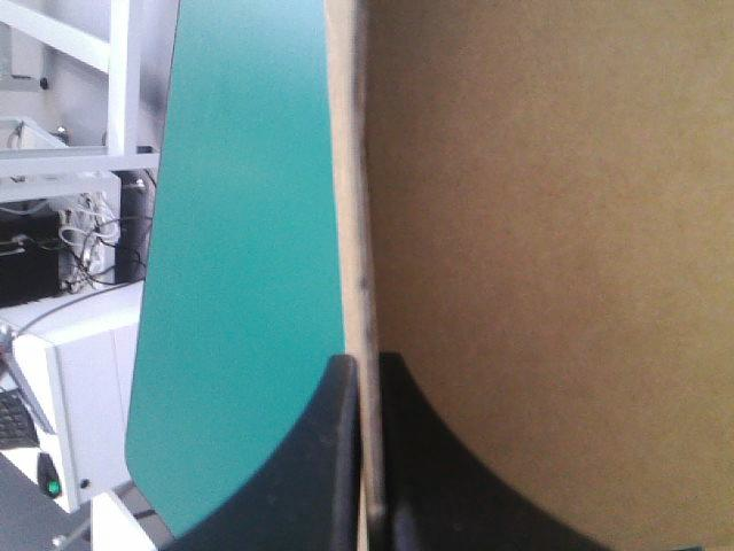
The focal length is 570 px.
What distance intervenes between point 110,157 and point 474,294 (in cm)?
141.9

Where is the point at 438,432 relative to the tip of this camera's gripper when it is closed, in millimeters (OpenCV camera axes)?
(10, -4, -35)

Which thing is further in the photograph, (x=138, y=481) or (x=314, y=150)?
(x=138, y=481)

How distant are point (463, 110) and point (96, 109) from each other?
214.2 cm

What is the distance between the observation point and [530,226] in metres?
0.156

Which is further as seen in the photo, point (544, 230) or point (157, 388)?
point (157, 388)

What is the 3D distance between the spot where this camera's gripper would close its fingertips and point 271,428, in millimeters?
332

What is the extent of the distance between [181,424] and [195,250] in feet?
0.556

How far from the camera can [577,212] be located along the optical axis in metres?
0.156

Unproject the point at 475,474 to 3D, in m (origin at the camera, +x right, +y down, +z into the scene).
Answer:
(0.015, 0.029, 0.074)

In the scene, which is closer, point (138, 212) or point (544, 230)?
point (544, 230)

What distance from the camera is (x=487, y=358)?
0.518 feet

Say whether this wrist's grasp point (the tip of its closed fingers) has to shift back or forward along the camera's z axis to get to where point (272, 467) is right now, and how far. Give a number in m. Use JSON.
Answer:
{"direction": "back", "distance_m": 0.043}

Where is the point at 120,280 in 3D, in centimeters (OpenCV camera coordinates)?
(-77.8, 10.8, 183.9)

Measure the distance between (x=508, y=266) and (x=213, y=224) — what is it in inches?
12.55

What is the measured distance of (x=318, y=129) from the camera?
1.134 ft

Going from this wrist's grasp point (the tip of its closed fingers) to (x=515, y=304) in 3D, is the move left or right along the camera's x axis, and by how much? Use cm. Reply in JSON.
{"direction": "right", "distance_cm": 4.1}

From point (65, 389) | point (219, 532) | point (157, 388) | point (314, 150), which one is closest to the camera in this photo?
point (219, 532)

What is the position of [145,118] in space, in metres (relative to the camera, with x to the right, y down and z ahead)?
(-0.617, -0.365, 1.622)

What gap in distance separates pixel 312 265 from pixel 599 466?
0.235m

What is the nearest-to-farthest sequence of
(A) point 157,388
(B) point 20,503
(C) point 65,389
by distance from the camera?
1. (A) point 157,388
2. (C) point 65,389
3. (B) point 20,503

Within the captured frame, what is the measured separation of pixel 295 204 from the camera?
0.371 metres

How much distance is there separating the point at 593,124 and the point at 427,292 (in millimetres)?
64

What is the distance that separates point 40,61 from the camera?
2.235 m

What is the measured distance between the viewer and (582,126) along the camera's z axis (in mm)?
154

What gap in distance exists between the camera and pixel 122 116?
130.5 centimetres

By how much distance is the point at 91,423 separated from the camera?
1.326 metres
